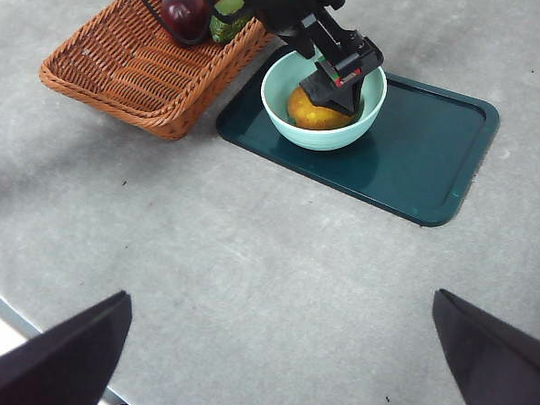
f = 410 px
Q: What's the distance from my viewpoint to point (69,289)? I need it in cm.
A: The camera is 37.7 cm from point (69,289).
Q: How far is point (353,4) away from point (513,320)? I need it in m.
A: I get 0.432 m.
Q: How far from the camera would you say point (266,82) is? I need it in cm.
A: About 40.4 cm.
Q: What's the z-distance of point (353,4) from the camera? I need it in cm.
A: Around 54.8 cm.
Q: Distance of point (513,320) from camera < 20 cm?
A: no
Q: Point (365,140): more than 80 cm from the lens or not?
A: no
